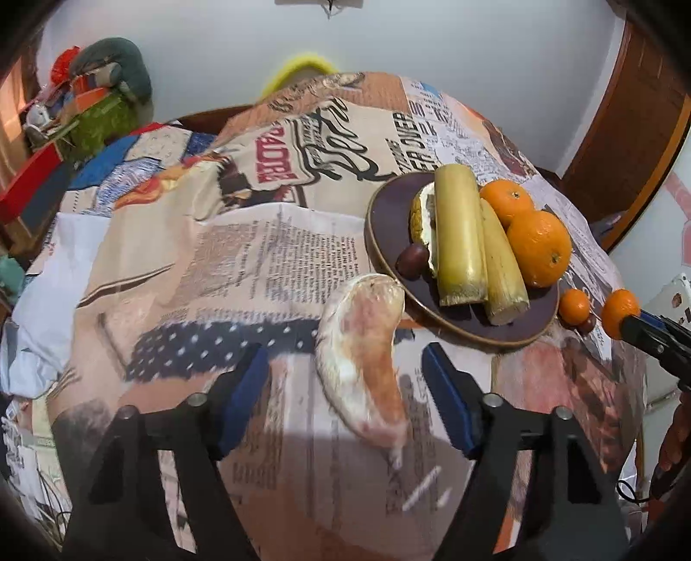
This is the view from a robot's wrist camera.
The peeled pomelo segment lies at roughly 0.13 m from the camera.
Given the dark round plate and the dark date, the farther one from the lens is the dark round plate.
The distance between the lens and the smaller mandarin is 0.17 m.
